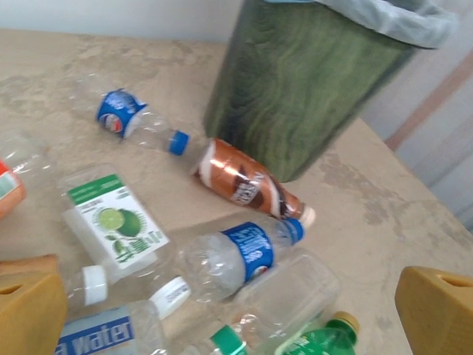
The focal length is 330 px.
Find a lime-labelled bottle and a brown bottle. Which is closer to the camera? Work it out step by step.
Lime-labelled bottle: pixel (113, 221), depth ≈ 30.4 cm
Brown bottle: pixel (245, 184), depth ≈ 39.0 cm
Compare the depths: 30.4 < 39.0
Closer: lime-labelled bottle
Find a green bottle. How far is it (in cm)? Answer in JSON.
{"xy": [318, 349], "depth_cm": 30.0}
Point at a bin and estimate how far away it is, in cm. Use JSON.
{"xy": [297, 88], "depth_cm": 36.2}
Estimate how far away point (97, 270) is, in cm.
26.9
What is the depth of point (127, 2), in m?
0.571
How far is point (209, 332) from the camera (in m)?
0.309
